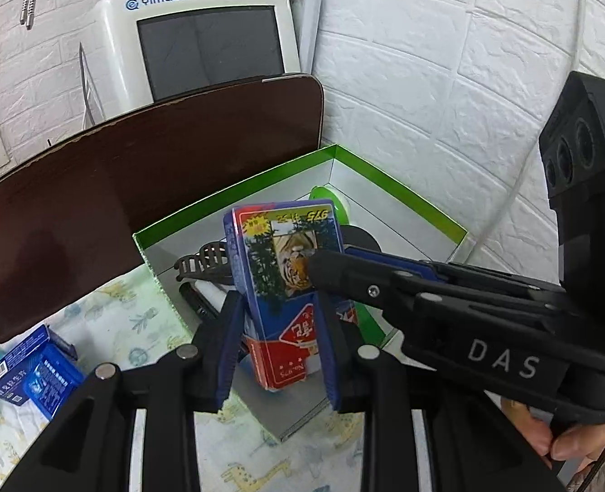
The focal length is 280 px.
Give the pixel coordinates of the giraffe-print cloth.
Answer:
(283,477)

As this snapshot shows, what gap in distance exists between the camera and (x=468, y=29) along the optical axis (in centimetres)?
16.0

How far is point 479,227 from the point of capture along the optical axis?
0.862 feet

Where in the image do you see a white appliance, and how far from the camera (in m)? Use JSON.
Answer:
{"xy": [210, 37], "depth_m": 0.206}

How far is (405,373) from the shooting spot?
0.069m

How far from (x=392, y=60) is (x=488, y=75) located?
0.350ft

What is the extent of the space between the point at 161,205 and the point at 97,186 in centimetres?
6.8

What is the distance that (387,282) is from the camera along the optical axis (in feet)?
0.327

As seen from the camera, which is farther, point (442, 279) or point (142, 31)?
point (142, 31)

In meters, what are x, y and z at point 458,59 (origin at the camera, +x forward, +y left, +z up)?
(0.187, -0.152, 0.171)

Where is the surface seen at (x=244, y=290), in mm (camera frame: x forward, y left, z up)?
(123, 26, -21)

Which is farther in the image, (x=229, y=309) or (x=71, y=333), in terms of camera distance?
(x=71, y=333)

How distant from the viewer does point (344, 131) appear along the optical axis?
33.8 centimetres

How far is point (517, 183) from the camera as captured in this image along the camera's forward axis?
0.679 feet

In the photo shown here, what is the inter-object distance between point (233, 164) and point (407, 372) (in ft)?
0.822

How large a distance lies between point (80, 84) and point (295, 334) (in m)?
0.730

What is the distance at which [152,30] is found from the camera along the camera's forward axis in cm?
16.4

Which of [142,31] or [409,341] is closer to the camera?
[409,341]

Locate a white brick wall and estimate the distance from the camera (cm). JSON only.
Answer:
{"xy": [442, 69], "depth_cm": 20.6}

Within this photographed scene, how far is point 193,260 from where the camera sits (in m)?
0.255

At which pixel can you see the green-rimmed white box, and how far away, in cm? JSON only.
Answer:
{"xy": [396, 187], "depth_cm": 31.9}
